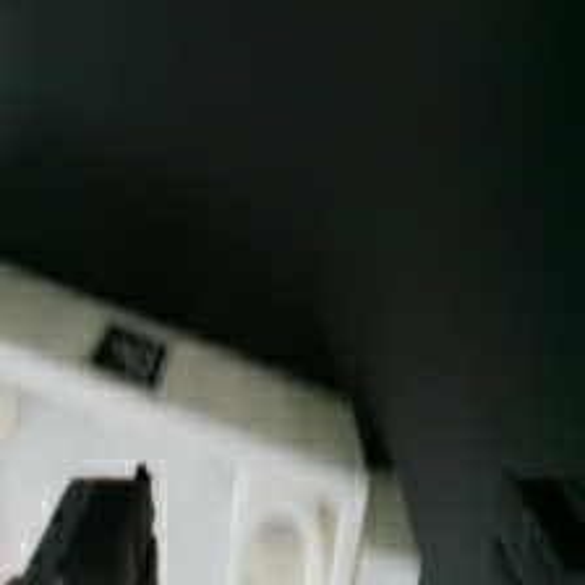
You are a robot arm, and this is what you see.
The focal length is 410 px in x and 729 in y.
**Question:** How far does the camera sit from the tag @ 131,351? Tell me briefly.
**Answer:** Depth: 14.1 centimeters.

**Question:** What distance is the spot at 6,259 from the camera at? Tell me briefly.
**Answer:** It's 14.8 centimeters away.

**Question:** The spot at 442,56: less than 40 centimeters from camera?
**Answer:** yep

**Question:** Are the camera and the socket @ 275,536 separated by more than 40 centimeters?
**Answer:** nope

**Question:** Estimate the true distance between the tag @ 131,351 and the socket @ 275,536. Tell me briefly.
**Answer:** It comes to 6.3 centimeters.

**Question:** How far is the spot at 437,338 from me, looking through this camera? Tell me briefly.
**Answer:** Roughly 16.5 centimeters from the viewpoint.

